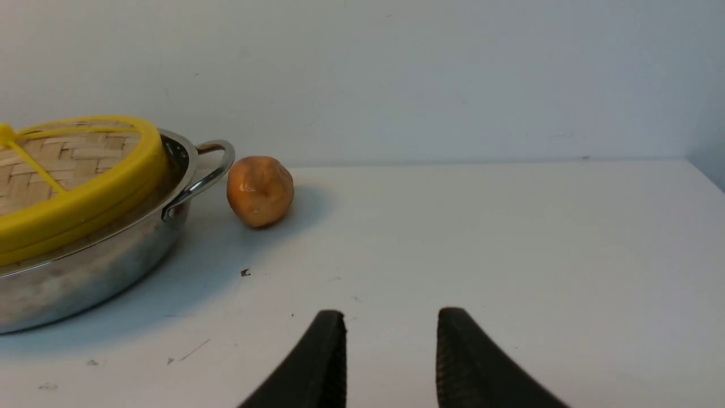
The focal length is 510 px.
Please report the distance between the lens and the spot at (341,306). 388 mm
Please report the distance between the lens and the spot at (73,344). 377 mm
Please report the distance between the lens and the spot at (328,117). 577 mm
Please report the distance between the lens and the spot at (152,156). 426 mm
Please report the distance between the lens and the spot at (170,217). 421 mm
